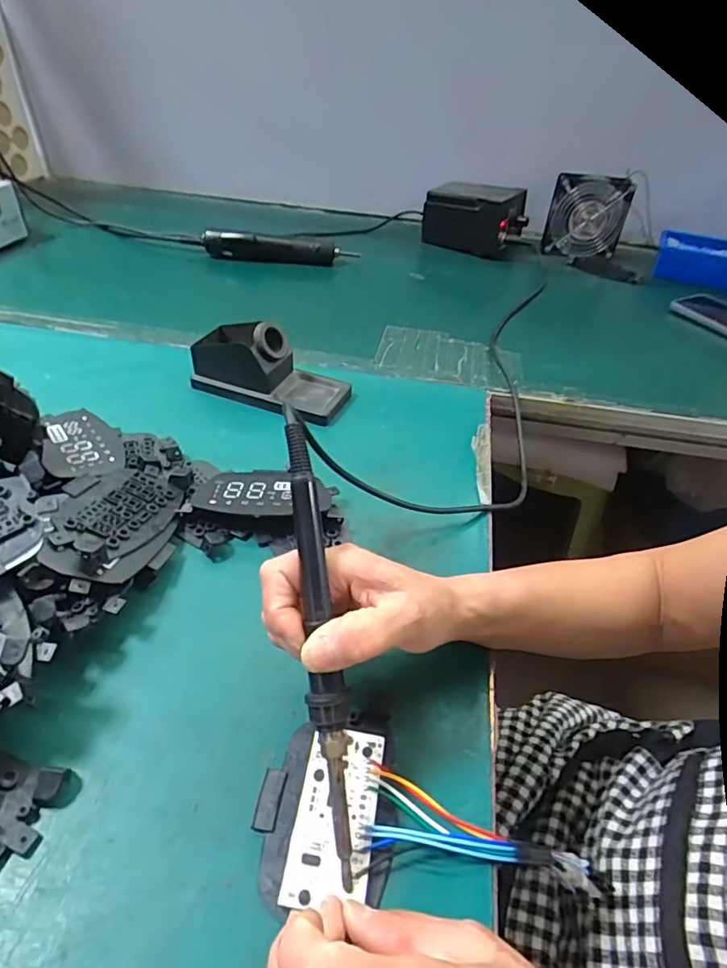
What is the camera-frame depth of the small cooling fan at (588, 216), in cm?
87.1
